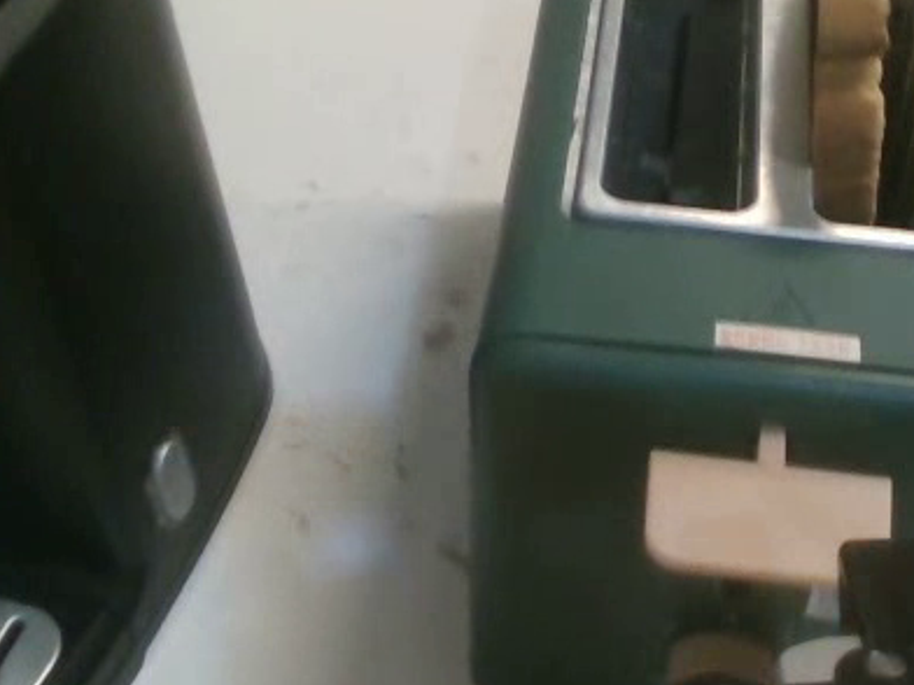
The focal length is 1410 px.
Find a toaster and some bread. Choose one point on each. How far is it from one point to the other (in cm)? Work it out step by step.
Toaster: pixel (598, 392), depth ≈ 28.6 cm
Bread: pixel (847, 15), depth ≈ 30.2 cm
Difference across the image ≈ 9.6 cm
Depth difference = 30.2 - 28.6 = 1.6 cm
Distance = sqrt(difference across the image^2 + depth difference^2) = sqrt(9.6^2 + 1.6^2) = 9.7 cm
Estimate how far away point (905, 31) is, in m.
0.39
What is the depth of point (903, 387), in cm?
28.5
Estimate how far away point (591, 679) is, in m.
0.38
